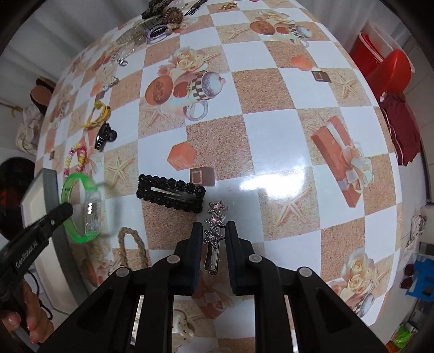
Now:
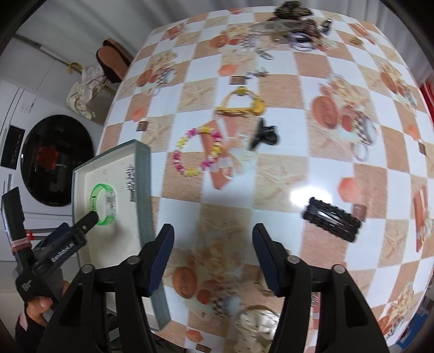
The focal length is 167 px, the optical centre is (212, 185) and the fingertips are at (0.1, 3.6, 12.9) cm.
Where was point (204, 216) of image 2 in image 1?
[83, 214]
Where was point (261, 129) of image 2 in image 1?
[99, 133]
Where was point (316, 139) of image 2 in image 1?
[146, 119]
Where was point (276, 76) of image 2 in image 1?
[125, 79]
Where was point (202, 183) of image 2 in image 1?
[79, 188]
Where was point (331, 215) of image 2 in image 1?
[163, 187]
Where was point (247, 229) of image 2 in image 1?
[106, 216]
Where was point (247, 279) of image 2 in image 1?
[117, 261]
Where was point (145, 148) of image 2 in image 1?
[51, 173]
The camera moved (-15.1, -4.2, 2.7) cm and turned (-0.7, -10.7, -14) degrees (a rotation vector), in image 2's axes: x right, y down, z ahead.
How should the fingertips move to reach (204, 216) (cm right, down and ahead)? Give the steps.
In image 1: (83, 214)
Lens distortion: too large to triangulate
Estimated depth ≈ 20.3 cm
Right of the camera = (x - centre x) · depth / focal length = (204 - 212) · 20.3 / 167 = -1.0 cm
Down from the camera = (y - centre y) · depth / focal length = (216 - 185) · 20.3 / 167 = 3.8 cm
Offset = (right, down, depth) - fingertips = (-1.0, 3.8, 20.3) - (0.1, 3.6, 12.9) = (-1.1, 0.2, 7.4) cm
Would the fingertips close on that exact spot? no
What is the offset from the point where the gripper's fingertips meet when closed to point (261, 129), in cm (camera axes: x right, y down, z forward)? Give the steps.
In image 1: (99, 133)
Lens distortion: too large to triangulate
Estimated depth ≈ 17.8 cm
Right of the camera ≈ 5.5 cm
Down from the camera ≈ -6.3 cm
Offset = (right, down, depth) - fingertips = (5.5, -6.3, 17.8) - (0.1, 3.6, 12.9) = (5.4, -9.9, 4.9) cm
Would the fingertips close on that exact spot? no
